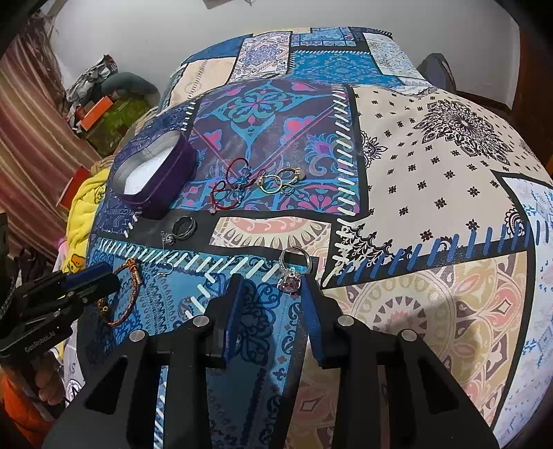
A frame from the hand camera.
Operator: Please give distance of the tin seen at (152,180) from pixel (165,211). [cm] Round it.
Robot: 3
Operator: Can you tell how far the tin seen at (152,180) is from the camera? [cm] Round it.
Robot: 16
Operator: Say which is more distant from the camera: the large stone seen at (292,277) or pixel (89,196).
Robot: pixel (89,196)
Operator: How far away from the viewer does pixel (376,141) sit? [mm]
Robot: 160
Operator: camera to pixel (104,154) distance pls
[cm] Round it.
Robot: 133
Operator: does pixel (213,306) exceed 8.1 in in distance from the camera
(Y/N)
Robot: N
